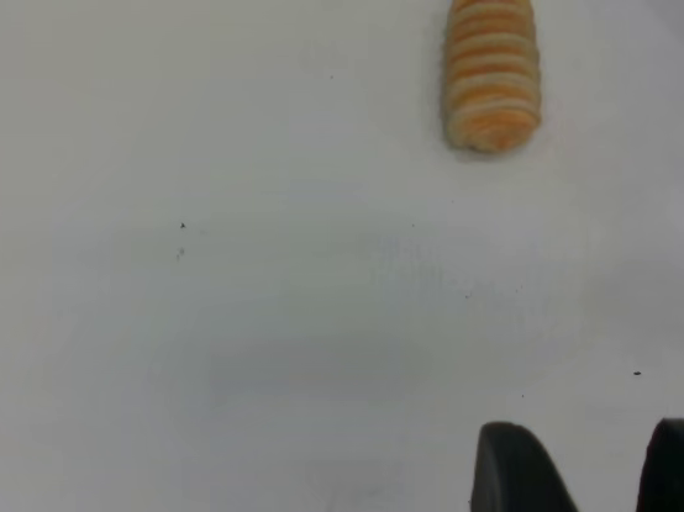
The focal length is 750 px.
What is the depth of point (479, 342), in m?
0.464
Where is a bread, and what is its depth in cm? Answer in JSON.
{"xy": [492, 75], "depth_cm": 50.8}
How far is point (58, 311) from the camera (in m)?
0.488
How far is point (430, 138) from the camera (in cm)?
53.5
